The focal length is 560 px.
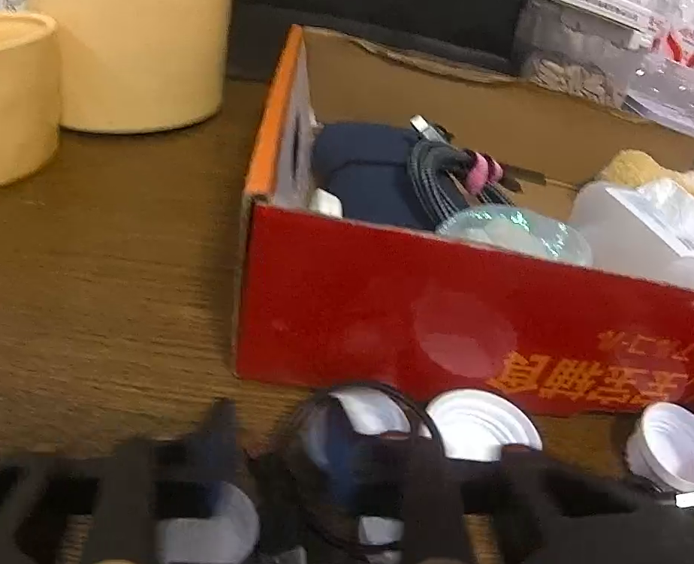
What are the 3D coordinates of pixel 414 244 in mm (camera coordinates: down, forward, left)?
(-10, 148, -18)

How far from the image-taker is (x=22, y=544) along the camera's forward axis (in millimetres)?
62

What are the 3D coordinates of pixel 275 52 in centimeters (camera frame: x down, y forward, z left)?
(-18.7, 43.0, 5.6)

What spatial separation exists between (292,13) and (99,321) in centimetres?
32.2

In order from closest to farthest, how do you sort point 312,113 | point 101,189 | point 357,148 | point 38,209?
point 38,209
point 101,189
point 357,148
point 312,113

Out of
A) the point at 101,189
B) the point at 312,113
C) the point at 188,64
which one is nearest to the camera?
the point at 101,189

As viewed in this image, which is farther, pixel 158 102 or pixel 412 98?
pixel 412 98

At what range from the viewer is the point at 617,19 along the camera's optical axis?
374 millimetres

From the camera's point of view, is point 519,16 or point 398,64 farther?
point 519,16

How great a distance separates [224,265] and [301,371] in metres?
0.075

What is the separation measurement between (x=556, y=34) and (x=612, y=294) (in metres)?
0.345

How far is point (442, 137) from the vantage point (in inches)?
11.58

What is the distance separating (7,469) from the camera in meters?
0.077

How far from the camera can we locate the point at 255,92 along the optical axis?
0.409 meters

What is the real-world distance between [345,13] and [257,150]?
307 mm

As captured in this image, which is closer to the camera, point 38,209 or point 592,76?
point 38,209

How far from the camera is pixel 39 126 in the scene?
0.257m

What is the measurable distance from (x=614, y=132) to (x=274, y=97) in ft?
0.892

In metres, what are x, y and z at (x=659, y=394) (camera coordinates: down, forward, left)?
(0.044, 0.195, -0.125)

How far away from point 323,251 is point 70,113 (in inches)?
9.23

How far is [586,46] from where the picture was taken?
41.7 centimetres

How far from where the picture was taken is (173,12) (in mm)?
286

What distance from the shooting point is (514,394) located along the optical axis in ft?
0.624
